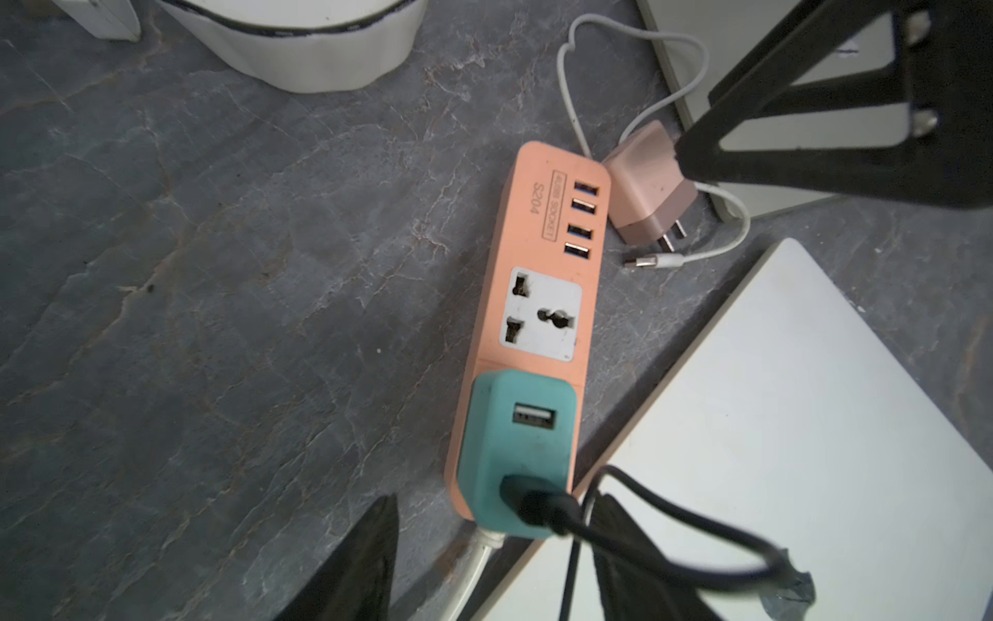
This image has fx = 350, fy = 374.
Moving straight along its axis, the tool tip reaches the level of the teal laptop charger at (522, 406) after 0.014 meters.
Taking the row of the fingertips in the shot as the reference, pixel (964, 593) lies below it.
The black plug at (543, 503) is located 0.026 meters from the end effector's fingertips.
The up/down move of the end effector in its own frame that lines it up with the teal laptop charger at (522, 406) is 0.022 meters up.
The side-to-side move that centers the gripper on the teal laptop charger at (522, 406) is 0.008 meters right.
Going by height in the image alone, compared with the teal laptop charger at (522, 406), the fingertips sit lower.
